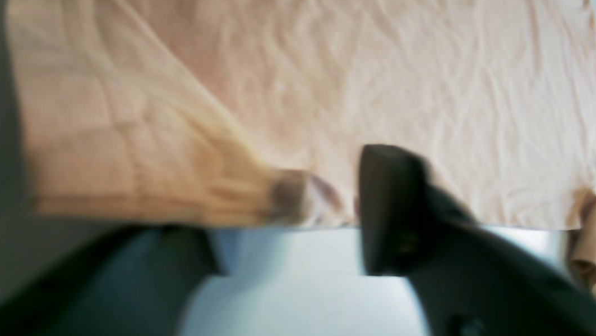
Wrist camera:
**Question:** How much distance separates the camera from point column 354, row 302 (centimeters)? Round it. Just the number.
**Answer:** 14

**Question:** How much distance separates the camera from point column 269, row 123 (centimeters)? Round it. Just the number.
**Answer:** 13

**Question:** How much distance separates the camera from point column 314, row 311 (centimeters)? Round it. Just the number.
**Answer:** 13

**Question:** How much distance separates the camera from point column 436, row 158 (centimeters)? Round it. Just the number.
**Answer:** 19

